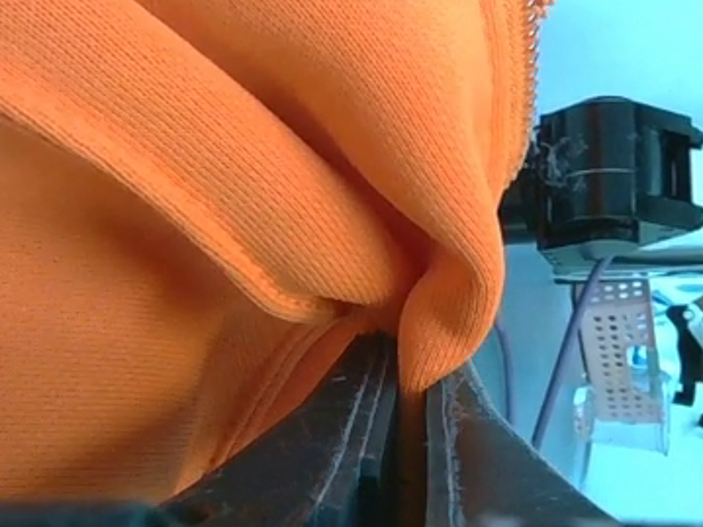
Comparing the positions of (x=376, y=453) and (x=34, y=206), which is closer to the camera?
(x=376, y=453)

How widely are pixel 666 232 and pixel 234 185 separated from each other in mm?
374

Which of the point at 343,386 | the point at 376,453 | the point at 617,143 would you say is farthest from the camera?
the point at 617,143

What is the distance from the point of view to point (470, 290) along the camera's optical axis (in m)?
0.114

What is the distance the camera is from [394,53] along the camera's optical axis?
10.2 cm

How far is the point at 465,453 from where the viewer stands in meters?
0.090

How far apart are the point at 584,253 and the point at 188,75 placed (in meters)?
0.390

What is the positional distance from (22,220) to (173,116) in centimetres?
3.0

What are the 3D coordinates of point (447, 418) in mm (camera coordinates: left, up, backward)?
(-12, -18, -101)

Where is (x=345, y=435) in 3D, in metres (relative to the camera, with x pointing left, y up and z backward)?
(0.000, -0.019, -0.096)

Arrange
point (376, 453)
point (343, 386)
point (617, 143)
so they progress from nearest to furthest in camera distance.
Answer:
point (376, 453), point (343, 386), point (617, 143)

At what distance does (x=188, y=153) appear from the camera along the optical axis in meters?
0.103

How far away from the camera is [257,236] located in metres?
0.108

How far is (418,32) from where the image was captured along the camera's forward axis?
103mm

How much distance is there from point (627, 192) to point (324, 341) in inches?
13.03

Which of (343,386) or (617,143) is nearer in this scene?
(343,386)

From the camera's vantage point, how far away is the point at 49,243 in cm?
11.7

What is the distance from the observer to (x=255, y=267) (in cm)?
11.3

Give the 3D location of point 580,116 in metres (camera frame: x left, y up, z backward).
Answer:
(-0.124, 0.079, -0.448)

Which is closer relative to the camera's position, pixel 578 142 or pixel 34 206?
pixel 34 206

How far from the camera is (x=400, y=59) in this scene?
10.2cm

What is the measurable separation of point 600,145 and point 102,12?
37.3cm
